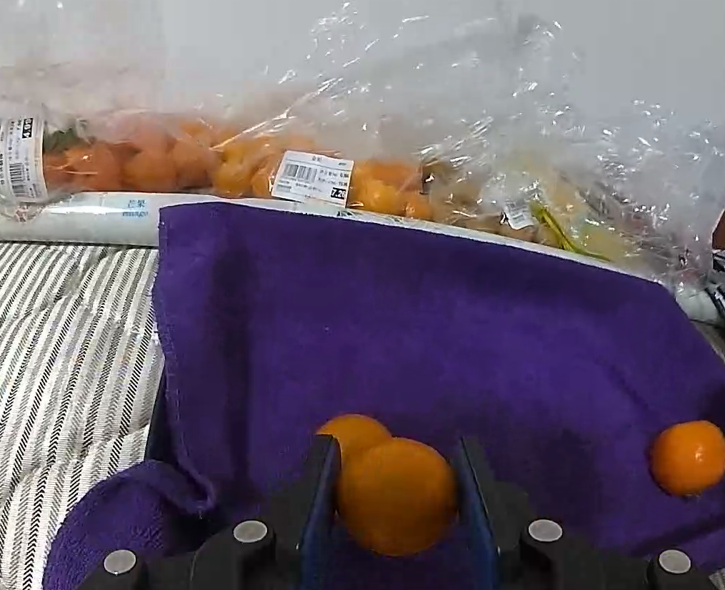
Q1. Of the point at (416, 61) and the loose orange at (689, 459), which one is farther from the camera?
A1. the point at (416, 61)

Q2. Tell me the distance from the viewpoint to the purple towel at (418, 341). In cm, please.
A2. approximately 22.8 cm

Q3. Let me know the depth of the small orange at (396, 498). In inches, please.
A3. approximately 3.7 in

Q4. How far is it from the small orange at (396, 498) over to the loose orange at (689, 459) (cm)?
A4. approximately 16.2 cm

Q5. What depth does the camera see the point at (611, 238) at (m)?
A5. approximately 0.307 m

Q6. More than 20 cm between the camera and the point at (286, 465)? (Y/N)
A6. N

